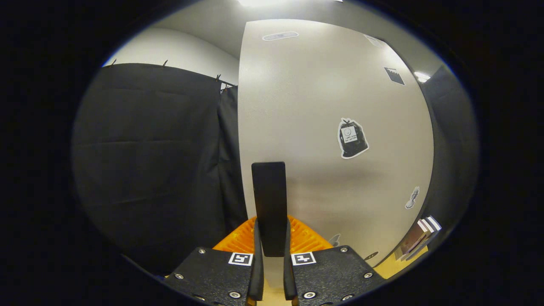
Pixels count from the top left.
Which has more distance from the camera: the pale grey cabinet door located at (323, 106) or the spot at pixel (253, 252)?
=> pale grey cabinet door located at (323, 106)
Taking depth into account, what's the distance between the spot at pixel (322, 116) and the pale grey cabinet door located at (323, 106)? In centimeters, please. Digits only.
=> 1.4
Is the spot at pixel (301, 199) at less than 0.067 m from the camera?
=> no
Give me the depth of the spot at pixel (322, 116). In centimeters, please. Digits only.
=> 14.1
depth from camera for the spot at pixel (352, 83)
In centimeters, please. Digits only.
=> 12.8
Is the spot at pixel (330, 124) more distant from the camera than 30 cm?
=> no
